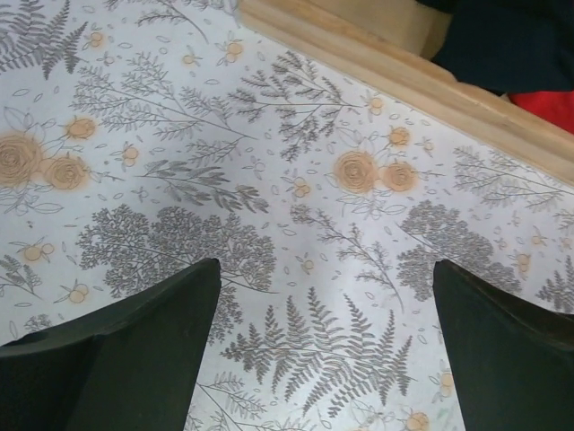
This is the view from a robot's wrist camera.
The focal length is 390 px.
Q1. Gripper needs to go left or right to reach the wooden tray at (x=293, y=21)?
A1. Pretty sure it's left.

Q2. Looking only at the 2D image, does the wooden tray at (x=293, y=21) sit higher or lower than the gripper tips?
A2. The wooden tray at (x=293, y=21) is higher in the 2D image.

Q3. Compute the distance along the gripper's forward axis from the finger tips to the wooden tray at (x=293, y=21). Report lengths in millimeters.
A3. Approximately 250 mm.

